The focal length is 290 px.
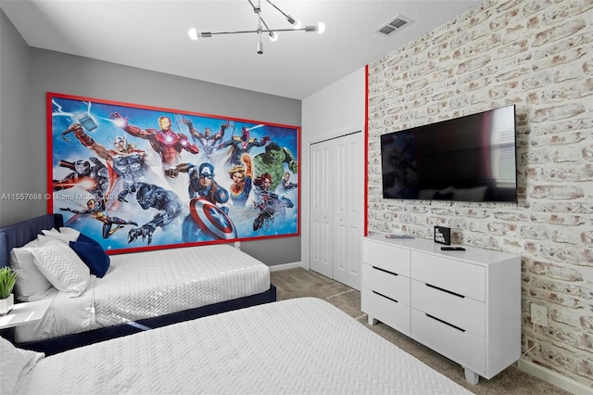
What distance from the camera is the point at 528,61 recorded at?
2.04 metres

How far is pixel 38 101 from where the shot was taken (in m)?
2.97

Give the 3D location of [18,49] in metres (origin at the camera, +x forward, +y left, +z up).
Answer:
(2.65, 2.56, 1.37)

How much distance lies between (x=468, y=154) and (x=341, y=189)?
5.79 feet

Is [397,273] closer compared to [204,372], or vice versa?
[204,372]

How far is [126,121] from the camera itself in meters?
3.38

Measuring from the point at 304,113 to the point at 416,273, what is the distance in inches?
123

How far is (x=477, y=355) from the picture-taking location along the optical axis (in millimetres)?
1868

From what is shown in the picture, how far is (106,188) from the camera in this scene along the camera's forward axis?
3.29 meters

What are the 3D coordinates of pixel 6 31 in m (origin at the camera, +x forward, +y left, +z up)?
(2.39, 2.41, 1.39)

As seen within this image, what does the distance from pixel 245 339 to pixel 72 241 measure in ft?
6.63

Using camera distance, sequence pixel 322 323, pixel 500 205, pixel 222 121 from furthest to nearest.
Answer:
pixel 222 121, pixel 500 205, pixel 322 323

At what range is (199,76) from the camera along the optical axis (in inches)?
145

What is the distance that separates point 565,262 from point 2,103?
4.31 metres

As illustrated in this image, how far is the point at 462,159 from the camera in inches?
92.7

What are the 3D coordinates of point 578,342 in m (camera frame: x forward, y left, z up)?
(1.81, -1.78, -0.92)

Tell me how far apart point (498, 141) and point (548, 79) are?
475 mm

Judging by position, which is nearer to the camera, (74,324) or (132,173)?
(74,324)

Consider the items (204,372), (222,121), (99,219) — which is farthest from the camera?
(222,121)

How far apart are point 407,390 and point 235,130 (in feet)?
12.0

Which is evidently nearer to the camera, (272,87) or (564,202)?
(564,202)

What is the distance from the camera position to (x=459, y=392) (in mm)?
1021

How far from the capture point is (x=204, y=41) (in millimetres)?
2842
